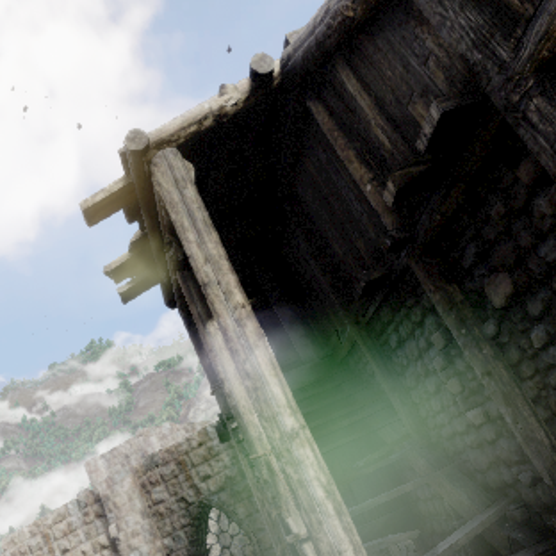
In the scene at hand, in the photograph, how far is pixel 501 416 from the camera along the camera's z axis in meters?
6.09

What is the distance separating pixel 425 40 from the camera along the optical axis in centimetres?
510

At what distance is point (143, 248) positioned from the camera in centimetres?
921

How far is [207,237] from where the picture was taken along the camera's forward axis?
642 centimetres

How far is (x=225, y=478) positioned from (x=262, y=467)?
9.32 meters

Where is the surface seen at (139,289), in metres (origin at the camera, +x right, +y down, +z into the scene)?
(-2.62, 0.23, 10.34)

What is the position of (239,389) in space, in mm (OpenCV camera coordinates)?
(-585, 1578, 7953)

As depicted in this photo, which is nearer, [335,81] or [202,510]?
[335,81]

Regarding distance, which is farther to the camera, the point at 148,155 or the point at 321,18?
the point at 148,155

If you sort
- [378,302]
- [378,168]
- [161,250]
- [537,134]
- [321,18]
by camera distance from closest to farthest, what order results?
[537,134]
[321,18]
[378,168]
[378,302]
[161,250]

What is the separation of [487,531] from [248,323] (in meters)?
3.62

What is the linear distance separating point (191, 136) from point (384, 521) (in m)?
6.81

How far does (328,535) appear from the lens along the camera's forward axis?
5.09m

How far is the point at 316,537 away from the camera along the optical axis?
5.13m

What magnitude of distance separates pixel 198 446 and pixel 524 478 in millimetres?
12119

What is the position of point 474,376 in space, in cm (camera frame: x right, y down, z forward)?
(197, 105, 630)

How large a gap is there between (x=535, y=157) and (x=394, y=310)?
3346mm

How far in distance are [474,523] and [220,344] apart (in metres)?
3.82

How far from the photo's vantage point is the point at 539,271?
4.87m

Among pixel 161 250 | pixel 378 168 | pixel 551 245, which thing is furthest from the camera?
pixel 161 250

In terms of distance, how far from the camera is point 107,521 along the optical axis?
1698cm

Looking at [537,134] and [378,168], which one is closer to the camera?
[537,134]

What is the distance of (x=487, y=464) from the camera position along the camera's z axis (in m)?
6.70
